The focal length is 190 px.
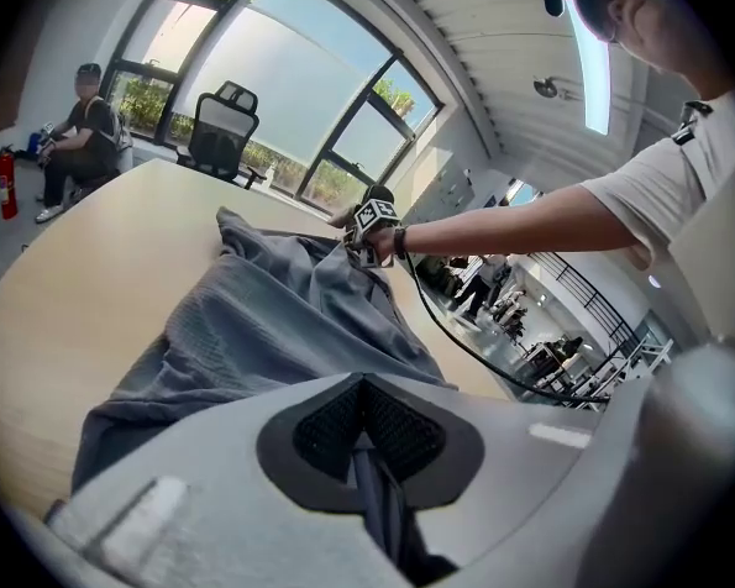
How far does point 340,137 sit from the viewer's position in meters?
1.662

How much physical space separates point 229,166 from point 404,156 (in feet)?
6.649

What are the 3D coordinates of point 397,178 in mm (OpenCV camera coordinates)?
(384, -1451, 2088)

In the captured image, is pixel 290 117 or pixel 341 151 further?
pixel 341 151

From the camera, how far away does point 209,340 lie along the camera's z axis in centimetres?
13.4

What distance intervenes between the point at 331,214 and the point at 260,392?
8.208 ft

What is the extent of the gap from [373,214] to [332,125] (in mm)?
2020

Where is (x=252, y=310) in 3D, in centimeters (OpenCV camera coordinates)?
(-12.9, 2.0, 18.8)

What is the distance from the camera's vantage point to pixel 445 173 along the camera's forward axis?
5.633ft

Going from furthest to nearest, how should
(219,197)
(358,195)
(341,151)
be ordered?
(358,195) > (341,151) > (219,197)

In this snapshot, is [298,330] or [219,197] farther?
[219,197]

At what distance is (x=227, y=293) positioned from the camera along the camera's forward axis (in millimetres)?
169

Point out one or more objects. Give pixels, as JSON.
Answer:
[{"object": "office chair", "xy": [222, 125]}]

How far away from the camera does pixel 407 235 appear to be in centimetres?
39.8

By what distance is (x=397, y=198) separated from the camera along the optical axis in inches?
80.25

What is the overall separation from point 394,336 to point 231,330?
234mm

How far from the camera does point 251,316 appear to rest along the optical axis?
18.1 centimetres

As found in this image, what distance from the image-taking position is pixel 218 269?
17.7 cm
